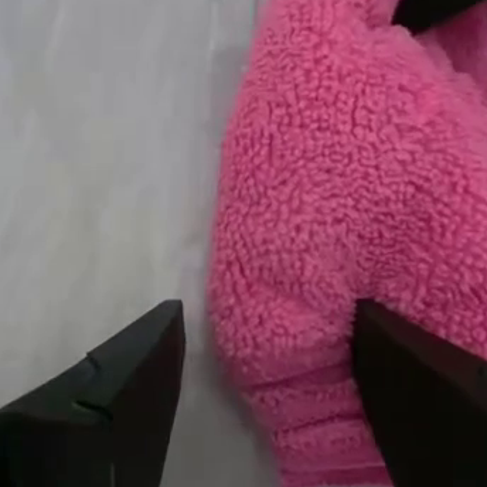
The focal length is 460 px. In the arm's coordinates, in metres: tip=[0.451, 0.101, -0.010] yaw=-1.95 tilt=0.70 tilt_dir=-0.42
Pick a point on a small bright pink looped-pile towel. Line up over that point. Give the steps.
Small bright pink looped-pile towel: pixel (370, 203)
Where the gripper would land: (274, 315)
Offset right in the picture ~ 0.019 m
Offset up in the picture ~ 0.022 m
Picture right, in the arm's axes = (cos(yaw), sin(yaw)) = (cos(-1.95), sin(-1.95)) = (-0.370, -0.929)
Picture up, in the arm's axes = (-sin(yaw), cos(yaw)) = (0.929, -0.370)
Move = offset right * picture right + offset up * picture up = 0.019 * (-0.370, -0.929) + 0.022 * (0.929, -0.370) = (0.013, -0.026) m
New position = tip + move = (0.451, 0.101) + (0.013, -0.026) = (0.464, 0.075) m
Distance to move = sqrt(0.013**2 + (-0.026)**2) = 0.029 m
Lined up before moving (within 0.02 m)? 0.029 >= 0.02, so no
